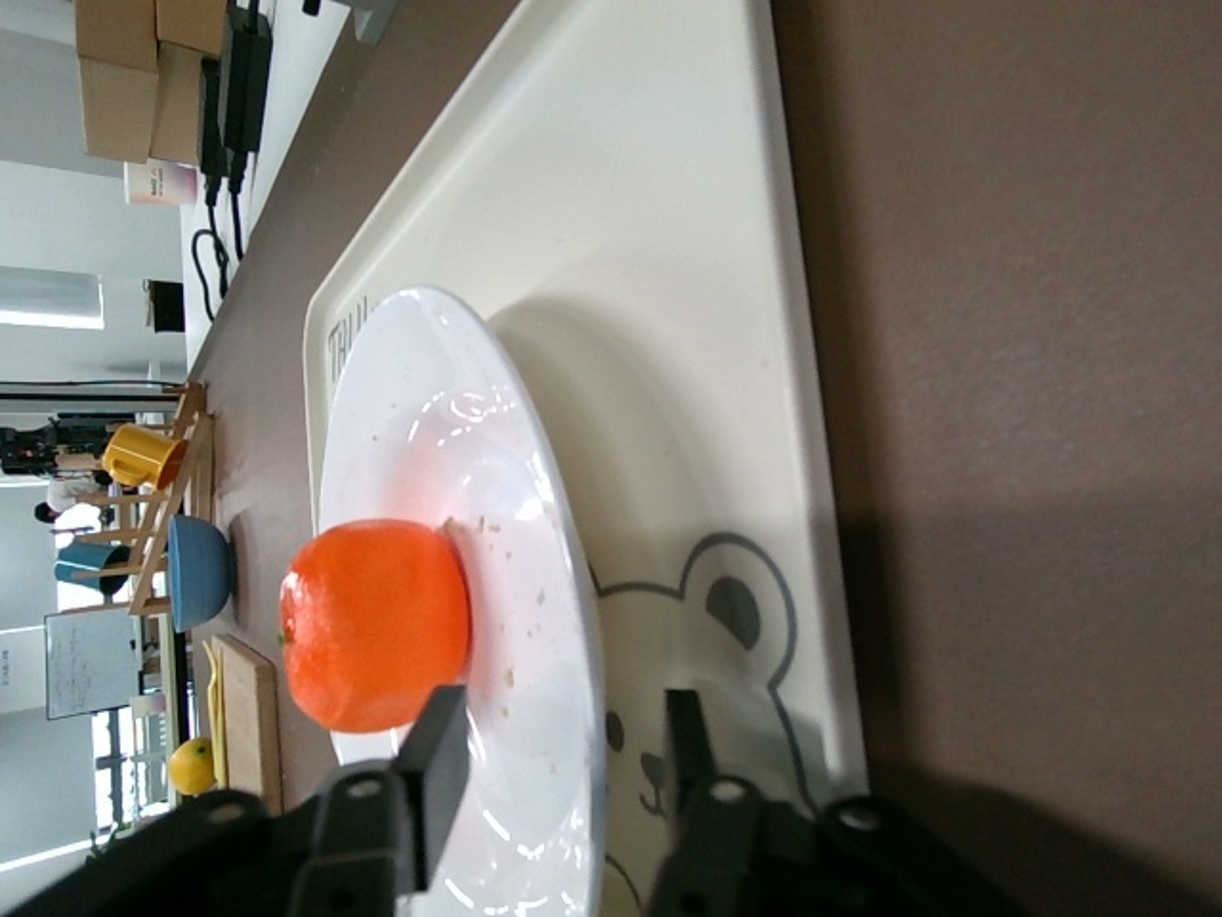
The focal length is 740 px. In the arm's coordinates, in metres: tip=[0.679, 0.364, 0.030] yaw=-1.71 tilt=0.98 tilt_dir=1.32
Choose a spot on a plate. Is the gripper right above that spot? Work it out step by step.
Plate: pixel (434, 434)
Going straight down, the gripper lands at: (678, 700)
Gap right in the picture ≈ -0.115 m
Gap up in the picture ≈ 0.068 m
Picture right, in the arm's axes = (cos(yaw), sin(yaw)) = (cos(-1.71), sin(-1.71)) = (-0.139, -0.990)
Picture up, in the arm's axes = (-sin(yaw), cos(yaw)) = (0.990, -0.139)
Move = gap right · picture right + gap up · picture up = -0.115 · (-0.139, -0.990) + 0.068 · (0.990, -0.139) = (0.083, 0.104) m
Goal = tip + move = (0.679, 0.364) + (0.083, 0.104) = (0.762, 0.468) m
Distance to move = √(0.083² + 0.104²) = 0.133 m
Lined up (within 0.02 m)? 0.133 ≥ 0.02, so no
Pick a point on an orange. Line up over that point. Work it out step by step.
Orange: pixel (375, 612)
Going straight down, the gripper lands at: (678, 700)
Gap right in the picture ≈ -0.099 m
Gap up in the picture ≈ 0.010 m
Picture right, in the arm's axes = (cos(yaw), sin(yaw)) = (cos(-1.71), sin(-1.71)) = (-0.139, -0.990)
Picture up, in the arm's axes = (-sin(yaw), cos(yaw)) = (0.990, -0.139)
Move = gap right · picture right + gap up · picture up = -0.099 · (-0.139, -0.990) + 0.010 · (0.990, -0.139) = (0.024, 0.097) m
Goal = tip + move = (0.679, 0.364) + (0.024, 0.097) = (0.703, 0.461) m
Distance to move = √(0.024² + 0.097²) = 0.100 m
Lined up before moving (within 0.02 m)? 0.100 ≥ 0.02, so no
